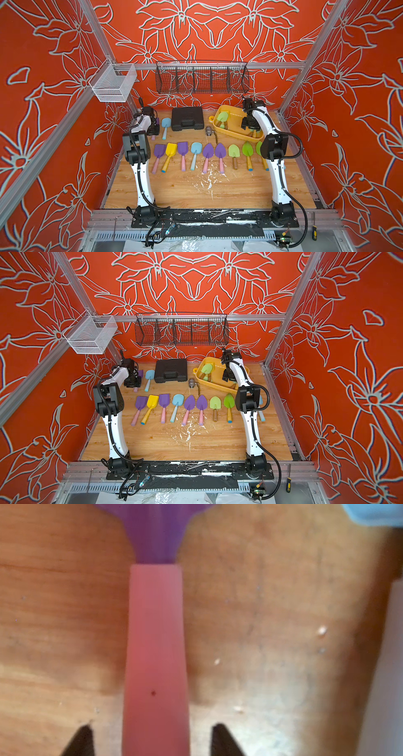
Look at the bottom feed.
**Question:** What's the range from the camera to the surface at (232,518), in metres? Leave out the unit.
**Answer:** 0.093

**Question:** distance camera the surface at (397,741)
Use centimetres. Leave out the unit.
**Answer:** 10.1

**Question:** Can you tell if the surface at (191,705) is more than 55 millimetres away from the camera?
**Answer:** Yes.

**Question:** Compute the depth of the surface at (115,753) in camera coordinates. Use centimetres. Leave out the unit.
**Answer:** 11.9

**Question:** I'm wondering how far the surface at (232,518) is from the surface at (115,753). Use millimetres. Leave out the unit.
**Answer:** 100

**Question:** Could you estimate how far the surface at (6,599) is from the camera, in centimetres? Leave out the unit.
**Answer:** 9.6

